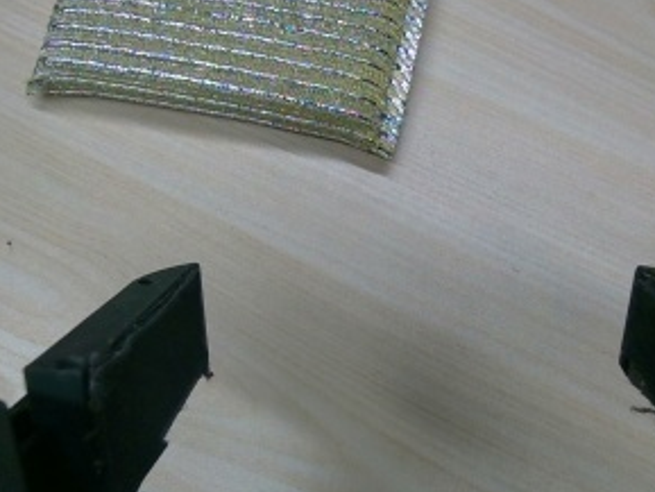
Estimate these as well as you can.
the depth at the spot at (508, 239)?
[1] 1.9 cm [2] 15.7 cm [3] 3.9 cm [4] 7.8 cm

[2]

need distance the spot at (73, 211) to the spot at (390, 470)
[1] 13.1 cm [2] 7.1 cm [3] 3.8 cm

[1]

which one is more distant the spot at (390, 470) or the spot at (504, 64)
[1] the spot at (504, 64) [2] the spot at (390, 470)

[1]

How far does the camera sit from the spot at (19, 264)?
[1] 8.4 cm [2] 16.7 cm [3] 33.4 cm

[2]

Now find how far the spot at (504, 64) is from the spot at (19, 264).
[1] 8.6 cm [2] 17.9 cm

[2]

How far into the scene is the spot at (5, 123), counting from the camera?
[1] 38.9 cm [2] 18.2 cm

[2]

